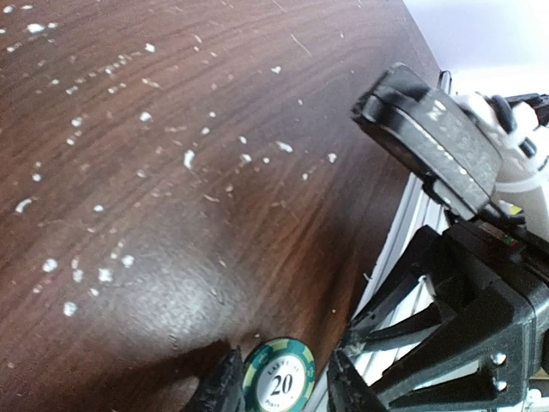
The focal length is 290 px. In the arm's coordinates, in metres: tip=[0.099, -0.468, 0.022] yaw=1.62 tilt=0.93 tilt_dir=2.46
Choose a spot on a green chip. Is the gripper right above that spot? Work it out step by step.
Green chip: pixel (279, 378)
Where the gripper would land: (266, 358)
Gap right in the picture ≈ 0.007 m
Gap up in the picture ≈ -0.009 m
Picture right, in the arm's axes = (cos(yaw), sin(yaw)) = (cos(1.62), sin(1.62)) = (-0.049, 0.999)
Picture up, in the arm's axes = (-sin(yaw), cos(yaw)) = (-0.999, -0.049)
Move = gap right × picture right + gap up × picture up = 0.007 × (-0.049, 0.999) + (-0.009) × (-0.999, -0.049) = (0.009, 0.007) m
Goal = tip + move = (0.099, -0.468) + (0.009, 0.007) = (0.108, -0.461) m
Length of the move = √(0.009² + 0.007²) = 0.011 m
Lined up (within 0.02 m)? 0.011 < 0.02, so yes
